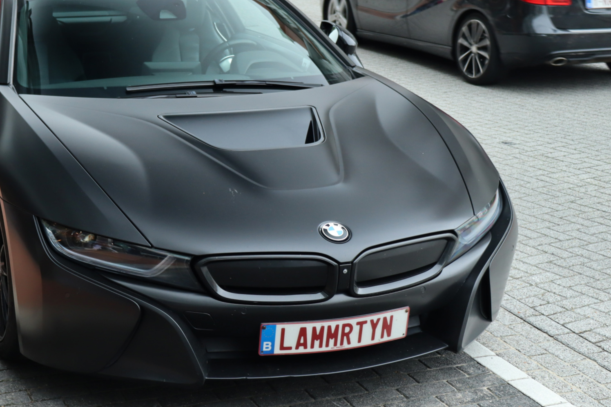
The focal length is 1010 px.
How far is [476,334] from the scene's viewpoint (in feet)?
12.0

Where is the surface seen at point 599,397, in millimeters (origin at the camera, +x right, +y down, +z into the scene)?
(1020, 673, 3652)

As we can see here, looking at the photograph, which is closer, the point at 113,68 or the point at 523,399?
the point at 523,399

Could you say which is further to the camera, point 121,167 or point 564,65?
point 564,65

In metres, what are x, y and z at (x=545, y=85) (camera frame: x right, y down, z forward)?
(2.20, -1.09, 9.45)

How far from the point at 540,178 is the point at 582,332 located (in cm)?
233

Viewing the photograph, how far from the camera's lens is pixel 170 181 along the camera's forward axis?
339 centimetres

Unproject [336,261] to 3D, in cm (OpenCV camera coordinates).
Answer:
(10, 18, 322)

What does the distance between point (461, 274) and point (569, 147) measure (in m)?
3.99

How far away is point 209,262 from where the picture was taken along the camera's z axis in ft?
10.4

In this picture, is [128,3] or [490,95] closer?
[128,3]

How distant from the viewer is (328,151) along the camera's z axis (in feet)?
12.0

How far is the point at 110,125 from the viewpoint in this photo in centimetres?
372

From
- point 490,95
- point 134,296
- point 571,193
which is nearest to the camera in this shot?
point 134,296

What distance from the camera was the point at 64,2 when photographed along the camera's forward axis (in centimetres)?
453

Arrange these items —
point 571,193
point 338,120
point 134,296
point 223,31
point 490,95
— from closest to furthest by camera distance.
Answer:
point 134,296, point 338,120, point 223,31, point 571,193, point 490,95

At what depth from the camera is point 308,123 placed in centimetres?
388

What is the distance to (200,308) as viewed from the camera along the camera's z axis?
10.4 ft

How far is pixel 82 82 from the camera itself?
4.17 meters

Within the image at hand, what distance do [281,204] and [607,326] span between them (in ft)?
5.49

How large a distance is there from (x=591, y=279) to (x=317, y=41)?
1.68 meters

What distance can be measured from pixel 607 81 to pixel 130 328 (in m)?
7.39

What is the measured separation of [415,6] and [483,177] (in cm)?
650
